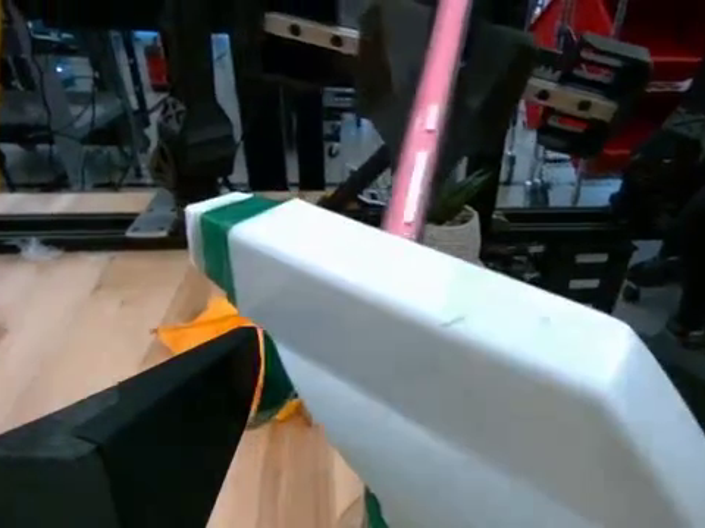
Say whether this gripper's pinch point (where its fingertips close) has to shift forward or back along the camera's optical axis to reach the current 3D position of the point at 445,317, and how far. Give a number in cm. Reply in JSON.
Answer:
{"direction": "back", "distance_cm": 4.3}

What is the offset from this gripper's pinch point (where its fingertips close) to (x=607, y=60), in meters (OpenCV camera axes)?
(0.094, -0.112, 0.095)

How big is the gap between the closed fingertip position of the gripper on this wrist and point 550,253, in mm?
626

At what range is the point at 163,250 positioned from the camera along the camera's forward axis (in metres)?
0.632

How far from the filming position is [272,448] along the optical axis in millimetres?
371

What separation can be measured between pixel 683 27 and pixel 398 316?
94.40 inches

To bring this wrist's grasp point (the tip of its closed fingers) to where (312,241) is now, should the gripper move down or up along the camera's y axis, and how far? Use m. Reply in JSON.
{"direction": "up", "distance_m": 0.024}

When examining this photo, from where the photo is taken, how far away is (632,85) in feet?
0.679

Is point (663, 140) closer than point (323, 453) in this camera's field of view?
No

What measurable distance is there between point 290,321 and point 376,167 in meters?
0.507

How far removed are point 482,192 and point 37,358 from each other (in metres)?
0.505

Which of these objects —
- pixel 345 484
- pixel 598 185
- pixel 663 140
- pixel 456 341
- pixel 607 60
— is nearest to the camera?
pixel 456 341

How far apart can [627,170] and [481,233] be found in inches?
9.25

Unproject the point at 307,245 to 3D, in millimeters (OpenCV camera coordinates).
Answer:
(-7, -3, 82)

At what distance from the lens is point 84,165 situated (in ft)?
8.605

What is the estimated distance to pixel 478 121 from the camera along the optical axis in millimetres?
209

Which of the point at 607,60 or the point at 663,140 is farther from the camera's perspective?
the point at 663,140

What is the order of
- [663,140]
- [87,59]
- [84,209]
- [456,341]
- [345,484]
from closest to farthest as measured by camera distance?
[456,341] < [345,484] < [663,140] < [84,209] < [87,59]

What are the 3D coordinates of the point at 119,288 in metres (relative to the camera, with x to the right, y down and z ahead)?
(-0.261, 0.028, 0.560)

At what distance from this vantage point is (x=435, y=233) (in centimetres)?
55.7

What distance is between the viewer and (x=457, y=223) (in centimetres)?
57.2

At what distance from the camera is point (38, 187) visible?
278.5cm

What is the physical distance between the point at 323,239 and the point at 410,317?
2.4 cm

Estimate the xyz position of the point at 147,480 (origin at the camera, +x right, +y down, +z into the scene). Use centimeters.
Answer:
(-2.8, 3.0, 6.8)

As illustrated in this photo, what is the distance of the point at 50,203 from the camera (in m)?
0.735

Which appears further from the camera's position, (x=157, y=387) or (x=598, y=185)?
(x=598, y=185)
